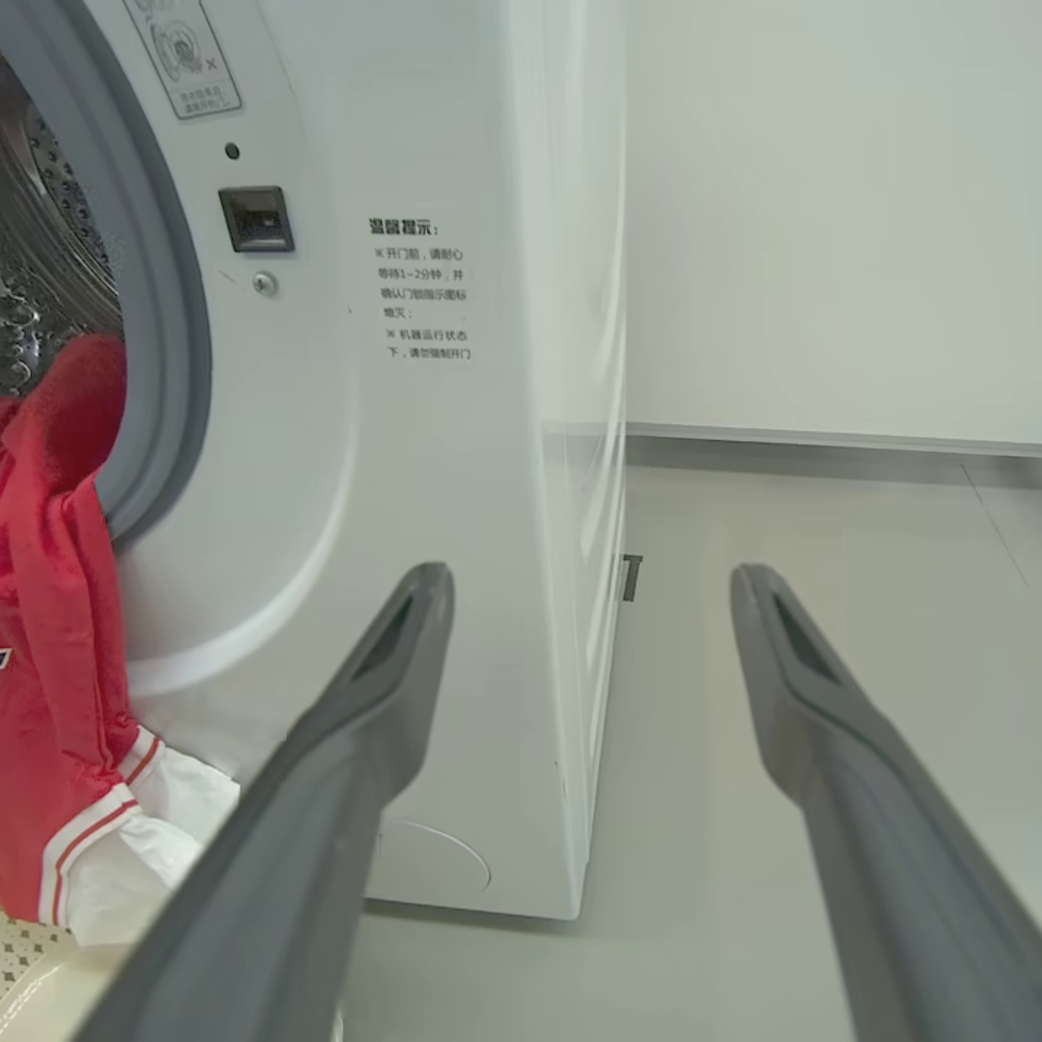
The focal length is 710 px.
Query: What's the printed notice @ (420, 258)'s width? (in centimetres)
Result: 3.1
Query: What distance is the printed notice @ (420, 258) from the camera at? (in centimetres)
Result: 22.0
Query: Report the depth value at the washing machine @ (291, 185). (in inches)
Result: 8.8
